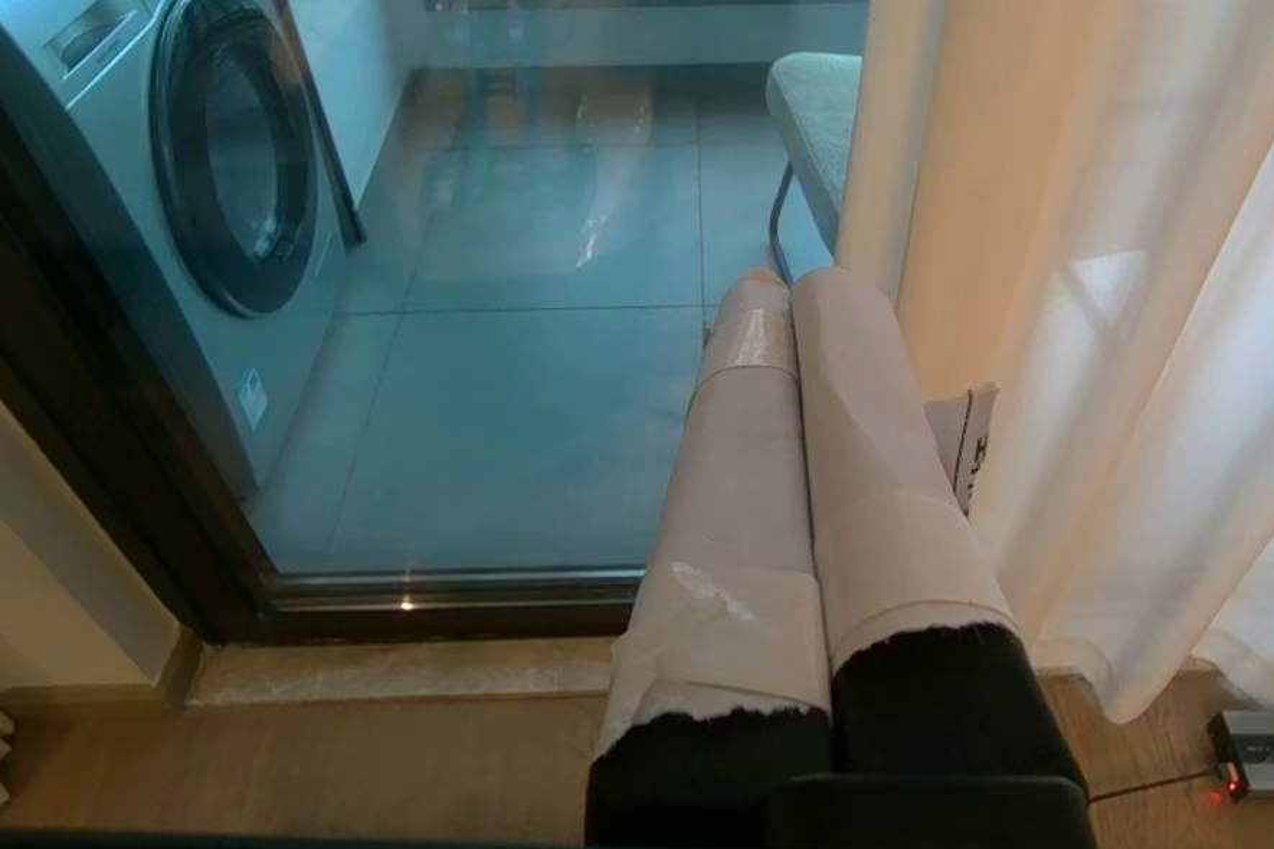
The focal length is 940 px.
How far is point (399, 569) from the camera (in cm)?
128.3
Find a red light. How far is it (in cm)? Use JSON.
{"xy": [1234, 789], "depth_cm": 118.2}
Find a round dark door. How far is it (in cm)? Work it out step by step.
Location: (172, 150)
Endpoints: (157, 160), (311, 140)
Apparent span = √((311 - 157)² + (160 - 140)²) = 155 px
Real span ≈ 13.9 cm
Distance from the camera = focal length · real span / apparent span = 940 · 13.9 / 155 = 84.3 cm
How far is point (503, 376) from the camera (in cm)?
100.6
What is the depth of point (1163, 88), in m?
0.585
